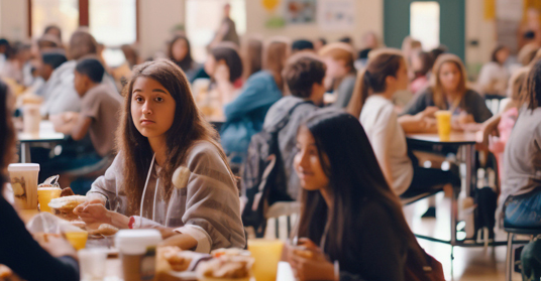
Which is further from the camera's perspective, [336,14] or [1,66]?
[336,14]

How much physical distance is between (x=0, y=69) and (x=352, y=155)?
9.69m

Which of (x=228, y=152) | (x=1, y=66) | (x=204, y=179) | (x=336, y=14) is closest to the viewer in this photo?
(x=204, y=179)

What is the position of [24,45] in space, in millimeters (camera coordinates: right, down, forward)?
(-3116, -1203, 11175)

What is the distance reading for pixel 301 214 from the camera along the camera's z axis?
2.40 meters

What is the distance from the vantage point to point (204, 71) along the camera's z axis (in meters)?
8.83

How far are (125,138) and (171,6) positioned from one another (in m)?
11.8

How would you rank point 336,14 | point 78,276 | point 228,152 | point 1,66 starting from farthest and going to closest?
point 336,14
point 1,66
point 228,152
point 78,276

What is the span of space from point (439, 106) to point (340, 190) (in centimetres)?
424

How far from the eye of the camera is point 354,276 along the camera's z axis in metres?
2.25

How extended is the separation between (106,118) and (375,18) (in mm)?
9490

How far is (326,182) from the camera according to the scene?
232cm

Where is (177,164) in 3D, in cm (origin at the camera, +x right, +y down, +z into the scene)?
(-31, 8, 295)

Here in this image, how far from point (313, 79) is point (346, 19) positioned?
9760mm

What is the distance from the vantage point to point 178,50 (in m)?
9.30

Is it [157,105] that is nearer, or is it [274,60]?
[157,105]

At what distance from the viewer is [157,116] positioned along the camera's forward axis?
294cm

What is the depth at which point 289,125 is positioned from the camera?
5.08 m

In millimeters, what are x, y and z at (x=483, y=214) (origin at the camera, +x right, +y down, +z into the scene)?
(1314, 453, 5480)

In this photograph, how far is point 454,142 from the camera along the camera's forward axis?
5.38 m

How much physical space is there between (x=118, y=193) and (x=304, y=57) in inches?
93.4

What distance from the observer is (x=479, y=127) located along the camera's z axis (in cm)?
594

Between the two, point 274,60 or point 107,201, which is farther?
point 274,60
